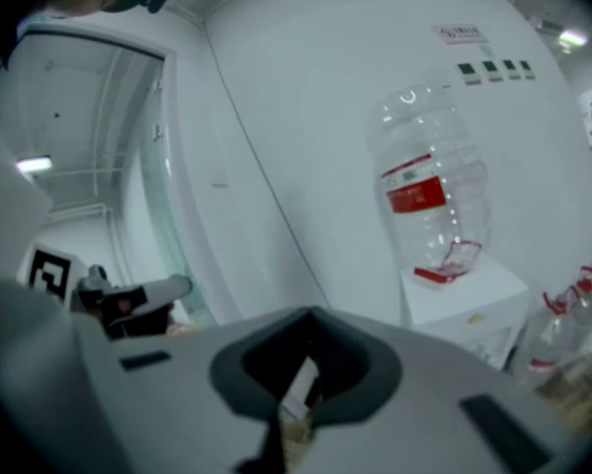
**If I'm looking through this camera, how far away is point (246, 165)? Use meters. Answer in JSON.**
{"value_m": 0.667}

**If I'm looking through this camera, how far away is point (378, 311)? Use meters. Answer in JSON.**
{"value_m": 0.589}

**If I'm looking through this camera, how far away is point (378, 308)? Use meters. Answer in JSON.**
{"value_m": 0.586}

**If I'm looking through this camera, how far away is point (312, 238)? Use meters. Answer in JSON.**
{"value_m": 0.628}

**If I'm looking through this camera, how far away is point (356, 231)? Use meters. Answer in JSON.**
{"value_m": 0.544}

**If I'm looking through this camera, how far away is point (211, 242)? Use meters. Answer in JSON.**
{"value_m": 0.606}

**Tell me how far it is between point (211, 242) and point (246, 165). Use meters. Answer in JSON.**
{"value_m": 0.366}

